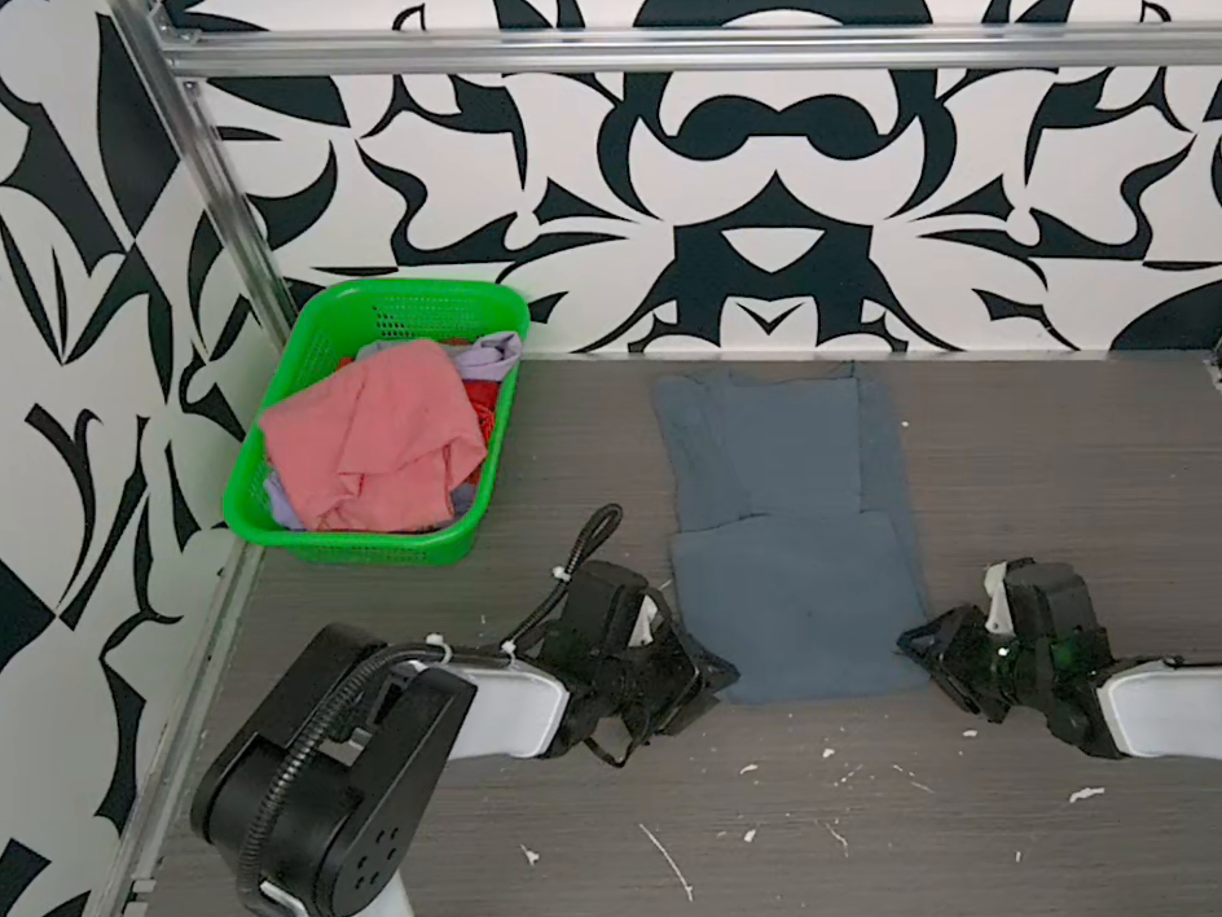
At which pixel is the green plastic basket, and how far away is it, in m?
(341, 317), 1.175 m
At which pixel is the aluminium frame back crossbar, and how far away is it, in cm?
(1117, 35), 97.7 cm
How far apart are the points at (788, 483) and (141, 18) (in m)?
0.777
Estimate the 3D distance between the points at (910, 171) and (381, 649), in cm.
78.6
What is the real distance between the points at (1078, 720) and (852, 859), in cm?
25.3
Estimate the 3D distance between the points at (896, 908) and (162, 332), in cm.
88.8
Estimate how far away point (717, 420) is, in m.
1.156
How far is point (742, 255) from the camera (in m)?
1.174
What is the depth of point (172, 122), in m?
0.993
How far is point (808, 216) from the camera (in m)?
1.129
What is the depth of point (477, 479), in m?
0.999
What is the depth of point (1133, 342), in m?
1.278
